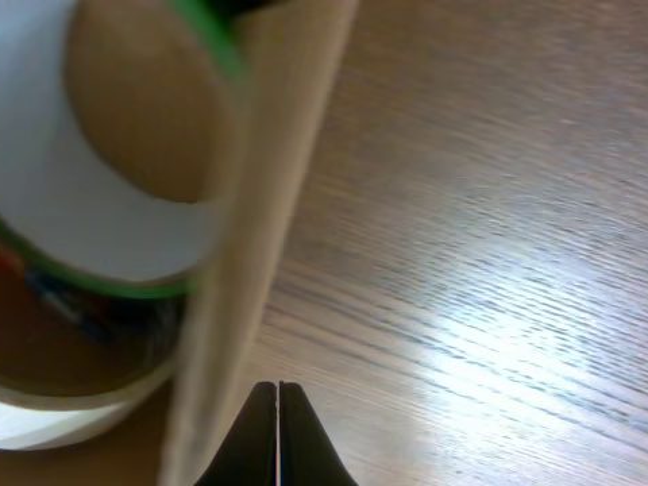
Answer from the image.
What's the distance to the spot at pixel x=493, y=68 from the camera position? ~12.8 cm.
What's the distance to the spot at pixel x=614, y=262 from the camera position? ~15.5 cm.
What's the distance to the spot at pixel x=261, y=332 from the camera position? ~19.2 cm.
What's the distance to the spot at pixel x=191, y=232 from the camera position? ~16.1 cm.
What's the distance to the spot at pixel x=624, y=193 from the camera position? ~14.2 cm.
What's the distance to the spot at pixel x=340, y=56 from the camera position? ~13.0 cm.
